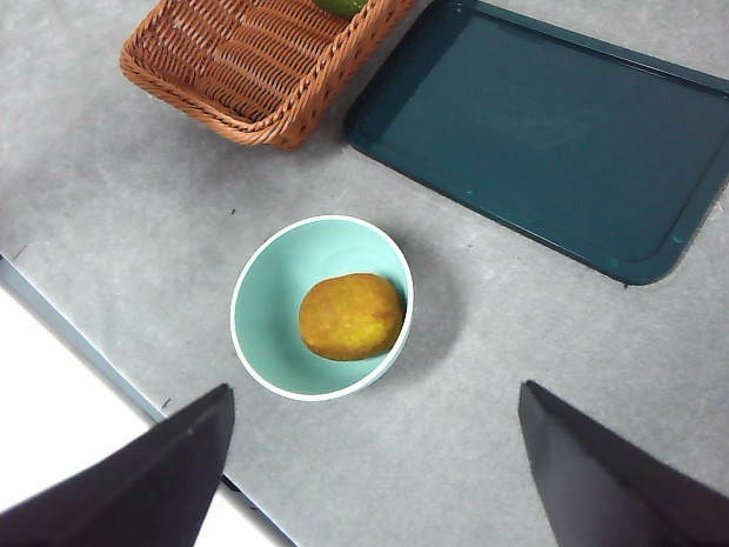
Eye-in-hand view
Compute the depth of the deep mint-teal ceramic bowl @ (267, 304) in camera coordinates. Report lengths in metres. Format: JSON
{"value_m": 0.355}
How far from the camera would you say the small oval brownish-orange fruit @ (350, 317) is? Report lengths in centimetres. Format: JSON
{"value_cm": 33.1}
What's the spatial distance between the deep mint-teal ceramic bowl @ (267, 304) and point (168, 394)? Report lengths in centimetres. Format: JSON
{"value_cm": 11.5}
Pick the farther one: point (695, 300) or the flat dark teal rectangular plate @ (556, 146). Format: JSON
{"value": "flat dark teal rectangular plate @ (556, 146)"}
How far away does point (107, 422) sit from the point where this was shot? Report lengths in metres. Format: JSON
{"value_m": 0.403}
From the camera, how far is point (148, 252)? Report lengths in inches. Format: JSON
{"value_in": 17.8}
